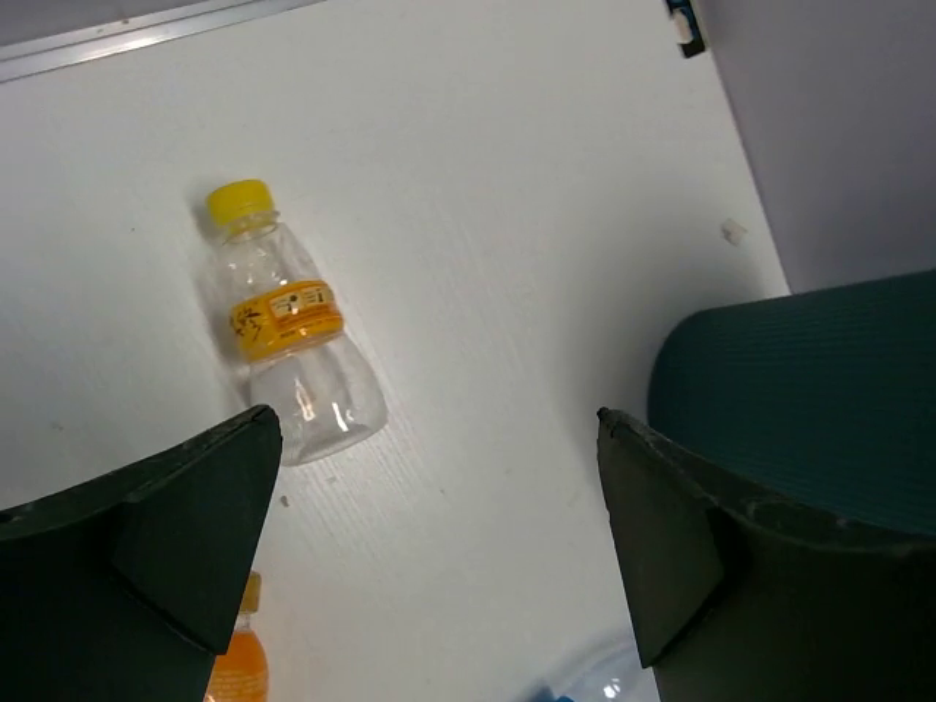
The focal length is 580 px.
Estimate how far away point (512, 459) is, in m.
0.41
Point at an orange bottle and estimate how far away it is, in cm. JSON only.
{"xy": [239, 673], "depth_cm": 27.2}
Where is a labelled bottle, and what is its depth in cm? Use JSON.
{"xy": [310, 372], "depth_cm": 33.2}
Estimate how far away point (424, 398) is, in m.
0.38
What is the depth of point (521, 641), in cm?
41.1
